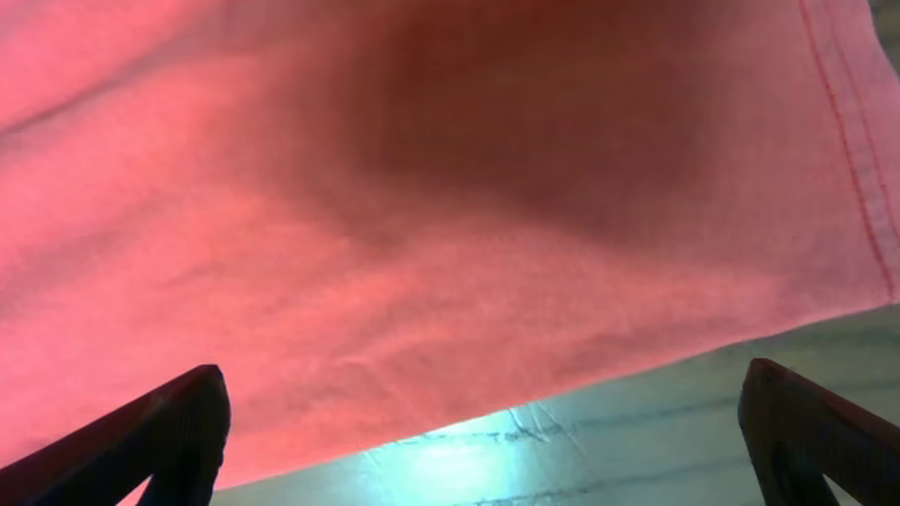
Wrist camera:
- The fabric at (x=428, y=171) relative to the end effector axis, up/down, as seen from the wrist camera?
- 1.9 cm up
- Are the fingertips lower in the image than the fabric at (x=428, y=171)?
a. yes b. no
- a
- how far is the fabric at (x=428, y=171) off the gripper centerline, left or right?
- 1.5 cm to the left
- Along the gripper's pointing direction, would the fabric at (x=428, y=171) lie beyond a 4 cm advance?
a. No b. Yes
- b
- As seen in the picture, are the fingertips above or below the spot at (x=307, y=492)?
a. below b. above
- b
